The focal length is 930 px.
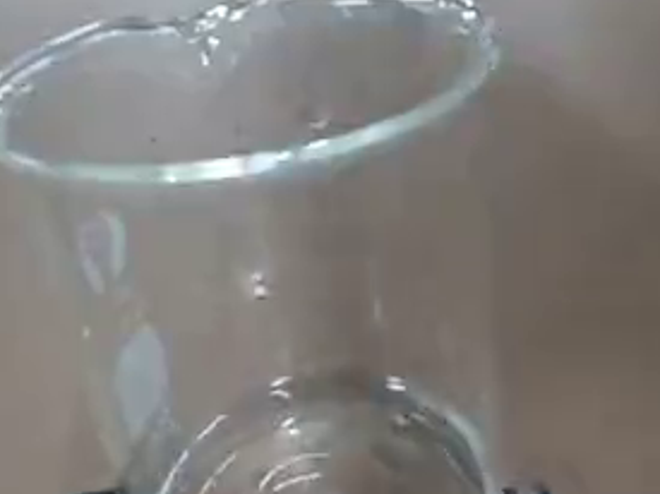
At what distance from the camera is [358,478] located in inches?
6.90

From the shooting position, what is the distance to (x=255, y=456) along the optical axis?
0.178 metres

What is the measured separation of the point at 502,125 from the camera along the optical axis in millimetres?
342

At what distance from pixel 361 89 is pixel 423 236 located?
0.049 m

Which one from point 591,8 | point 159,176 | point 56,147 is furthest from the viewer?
point 591,8

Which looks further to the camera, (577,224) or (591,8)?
(591,8)

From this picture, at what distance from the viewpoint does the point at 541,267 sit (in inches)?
10.11

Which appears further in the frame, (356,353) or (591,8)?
(591,8)

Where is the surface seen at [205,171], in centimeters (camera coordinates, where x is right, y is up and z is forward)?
(-1.9, 1.1, 14.0)

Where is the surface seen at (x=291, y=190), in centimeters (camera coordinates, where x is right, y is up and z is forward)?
(-0.6, 1.0, 15.7)

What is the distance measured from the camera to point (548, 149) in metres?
0.320

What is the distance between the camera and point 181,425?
0.597 ft

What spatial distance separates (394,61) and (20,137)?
6.6 centimetres

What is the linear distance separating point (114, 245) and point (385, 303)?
5.6 cm

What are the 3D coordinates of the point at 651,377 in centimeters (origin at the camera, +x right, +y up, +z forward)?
(7.4, -3.0, 21.1)

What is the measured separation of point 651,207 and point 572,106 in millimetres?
83

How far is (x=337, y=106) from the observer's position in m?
0.158

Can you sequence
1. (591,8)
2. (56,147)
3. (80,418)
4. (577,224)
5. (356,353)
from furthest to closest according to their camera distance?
(591,8)
(577,224)
(80,418)
(356,353)
(56,147)

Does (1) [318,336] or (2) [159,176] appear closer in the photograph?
(2) [159,176]

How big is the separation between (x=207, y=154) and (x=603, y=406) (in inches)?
4.15

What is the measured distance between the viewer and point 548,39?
41.6 cm

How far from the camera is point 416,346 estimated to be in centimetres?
19.5

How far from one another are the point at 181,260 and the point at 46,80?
0.139 feet
